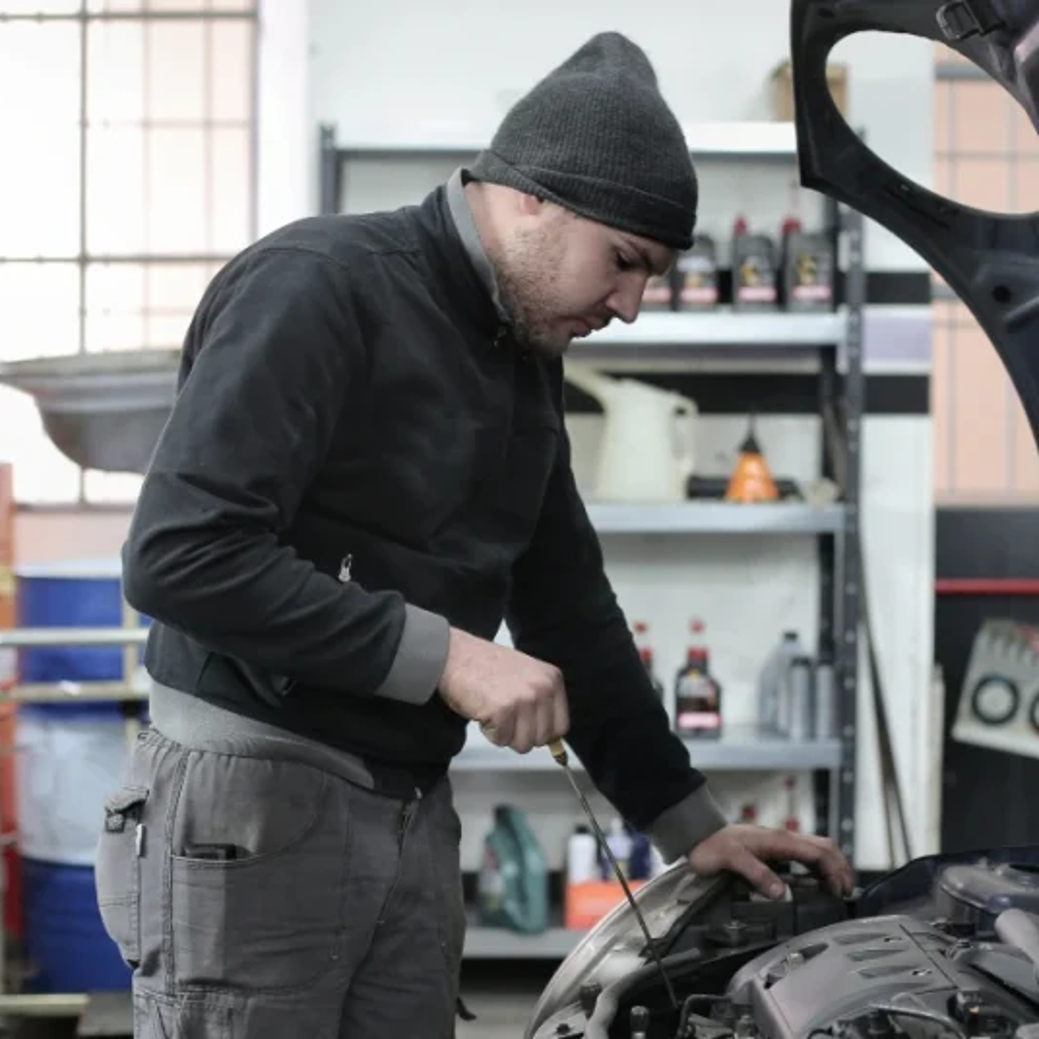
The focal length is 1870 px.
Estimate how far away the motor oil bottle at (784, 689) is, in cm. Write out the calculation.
Opposite edges: (789, 629), (770, 737)
Physical span ≈ 27.2 cm
Span in pixels = √((789 - 770)² + (737 - 629)²) = 110 px
Distance = focal length · physical span / span in pixels = 1870 · 27.2 / 110 = 462.4 cm
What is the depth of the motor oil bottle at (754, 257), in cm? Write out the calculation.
Opposite edges: (742, 215), (745, 310)
Physical span ≈ 22.8 cm
Span in pixels = √((745 - 742)² + (310 - 215)²) = 95 px
Distance = focal length · physical span / span in pixels = 1870 · 22.8 / 95 = 448.8 cm
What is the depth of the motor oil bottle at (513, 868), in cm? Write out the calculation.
Opposite edges: (514, 806), (511, 930)
Physical span ≈ 30.2 cm
Span in pixels = √((514 - 511)² + (930 - 806)²) = 124 px
Distance = focal length · physical span / span in pixels = 1870 · 30.2 / 124 = 455.4 cm
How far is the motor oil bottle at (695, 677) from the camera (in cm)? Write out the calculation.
Opposite edges: (695, 617), (698, 738)
Physical span ≈ 29.4 cm
Span in pixels = √((698 - 695)² + (738 - 617)²) = 121 px
Distance = focal length · physical span / span in pixels = 1870 · 29.4 / 121 = 454.4 cm
